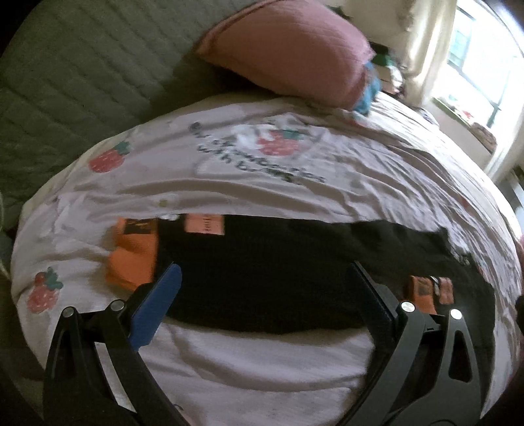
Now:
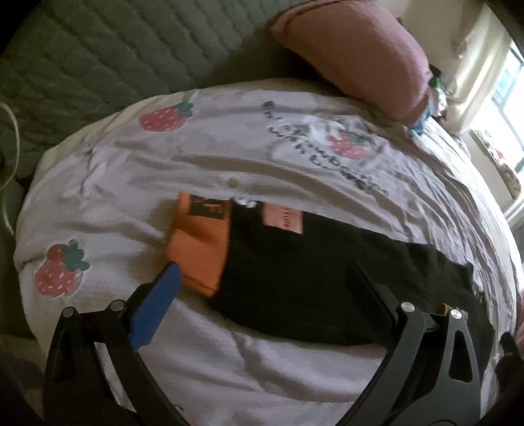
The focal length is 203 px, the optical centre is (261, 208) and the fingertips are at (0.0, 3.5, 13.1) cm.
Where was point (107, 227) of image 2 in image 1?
[72, 254]
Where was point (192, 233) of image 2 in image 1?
[128, 248]
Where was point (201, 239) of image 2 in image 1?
[135, 252]
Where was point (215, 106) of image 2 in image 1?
[146, 140]
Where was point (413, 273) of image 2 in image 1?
[358, 251]
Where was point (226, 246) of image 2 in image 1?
[154, 254]
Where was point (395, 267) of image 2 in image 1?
[333, 249]
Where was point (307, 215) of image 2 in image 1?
[228, 218]
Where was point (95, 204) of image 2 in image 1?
[62, 238]
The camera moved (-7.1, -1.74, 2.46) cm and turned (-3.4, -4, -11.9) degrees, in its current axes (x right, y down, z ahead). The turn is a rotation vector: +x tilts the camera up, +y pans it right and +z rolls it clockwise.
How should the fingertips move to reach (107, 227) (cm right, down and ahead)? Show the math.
Match in image 1: (72, 254)
Lens distortion: large, but it has little effect on this depth
Corrected for the turn = (72, 254) rotated by (3.4, 4, 11.9) degrees = (94, 203)
Parallax in y = 203 − 227 = -24 px
Pixels from centre = 203 − 208 = -5 px
Depth = (focal length × move down − pixels from centre × move ahead) ÷ parallax = (203 × (-1.74) − (-5) × 2.46) ÷ (-24) = (-353.22 − (-12.3)) ÷ (-24) = -340.92 ÷ (-24) = 14.2 cm
Right of the camera ≈ -13.8 cm
Down from the camera ≈ 1.7 cm
From the fingertips = (right, down, depth) − fingertips = (-13.8, 1.7, 14.2) − (0.0, 3.5, 13.1) = (-13.8, -1.8, 1.1) cm
If I closed now, would that point be between the fingertips? no
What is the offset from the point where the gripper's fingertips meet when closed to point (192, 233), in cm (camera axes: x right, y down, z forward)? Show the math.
Match in image 1: (128, 248)
Lens distortion: too large to triangulate
Estimated depth ≈ 15.6 cm
Right of the camera ≈ -5.6 cm
Down from the camera ≈ 2.0 cm
From the fingertips = (right, down, depth) − fingertips = (-5.6, 2.0, 15.6) − (0.0, 3.5, 13.1) = (-5.6, -1.5, 2.5) cm
If I closed now, would that point be between the fingertips? no
